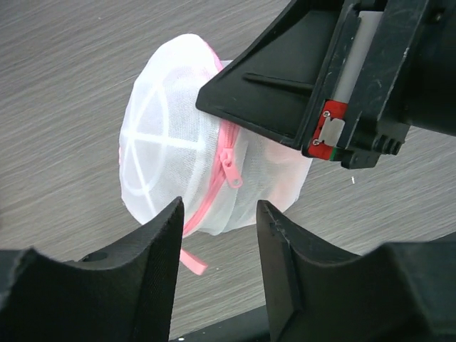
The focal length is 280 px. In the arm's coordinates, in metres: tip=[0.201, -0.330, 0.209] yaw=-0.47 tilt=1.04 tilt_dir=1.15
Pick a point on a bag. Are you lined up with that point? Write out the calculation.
Bag: at (179, 151)
Where the gripper would land, going straight down: (227, 208)
Offset right in the picture ≈ -0.027 m
Offset up in the picture ≈ 0.034 m
Picture right, in the arm's axes = (cos(yaw), sin(yaw)) = (cos(-0.47), sin(-0.47)) = (0.892, -0.453)
Picture up, in the arm's axes = (-sin(yaw), cos(yaw)) = (0.453, 0.892)
Move = offset right × picture right + offset up × picture up = -0.027 × (0.892, -0.453) + 0.034 × (0.453, 0.892) = (-0.009, 0.043) m
Goal = tip + move = (0.201, -0.330) + (-0.009, 0.043) = (0.192, -0.287) m
Length of the move = √((-0.009)² + 0.043²) = 0.044 m
Lined up (within 0.02 m)? 0.044 ≥ 0.02, so no
